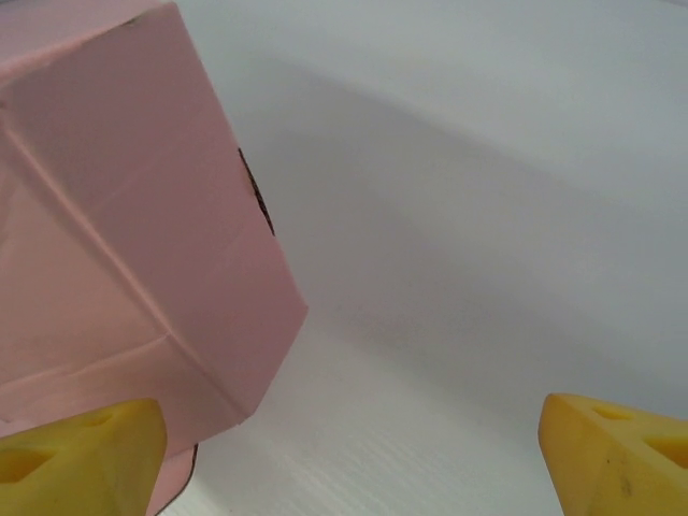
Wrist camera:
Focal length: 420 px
**Question:** Say how much deeper the point at (341, 479) sits than the point at (115, 439).
**Answer:** 0.162 m

**Question:** Which is closer: the point at (649, 181), the point at (333, 431)?
**Answer:** the point at (333, 431)

**Question:** Which of the two, the point at (504, 29) or the point at (587, 418), is further from the camera?
**Answer:** the point at (504, 29)

**Question:** I need the actual distance from the point at (649, 181) to the point at (587, 418), not the on-screen one.
**Answer:** 0.302 m

**Question:** Guess how far the point at (531, 231) is from the lens.
**Answer:** 0.297 m

**Question:** Length of the straight line joining the point at (531, 231) and the point at (333, 431)?
**Answer:** 0.191 m

